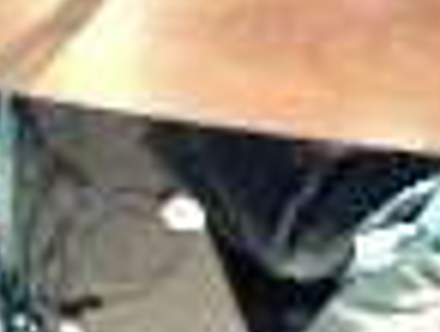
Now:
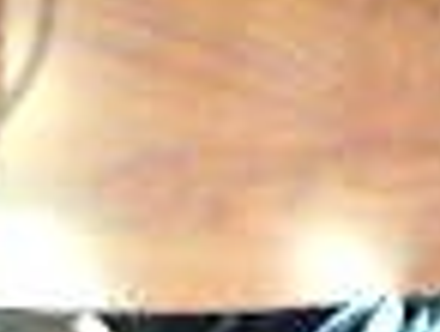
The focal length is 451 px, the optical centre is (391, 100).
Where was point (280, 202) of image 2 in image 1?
[352, 53]
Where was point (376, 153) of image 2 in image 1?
[435, 23]
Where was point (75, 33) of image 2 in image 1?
out of view
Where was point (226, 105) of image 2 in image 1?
out of view
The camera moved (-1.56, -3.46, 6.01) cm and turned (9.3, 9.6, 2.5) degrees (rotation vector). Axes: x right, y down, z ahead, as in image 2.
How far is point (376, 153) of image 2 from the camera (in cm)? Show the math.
Match in image 1: (435, 23)
Lens distortion: small
Corrected for the turn = (435, 23) rotated by (-9.3, -9.6, -2.5) degrees = (357, 97)
Parallax in y = 97 - 153 = -56 px
Pixels from centre = 97 - 100 = -3 px
Depth = (focal length * move down - pixels from centre * move ahead) / parallax = (451 * (-3.46) - (-3) * 6.01) / (-56) = (-1560.46 - (-18.03)) / (-56) = -1542.43 / (-56) = 27.5 cm
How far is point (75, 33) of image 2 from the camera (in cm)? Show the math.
Match in image 1: out of view, so can't triangulate
Estimated depth ≈ 14.8 cm
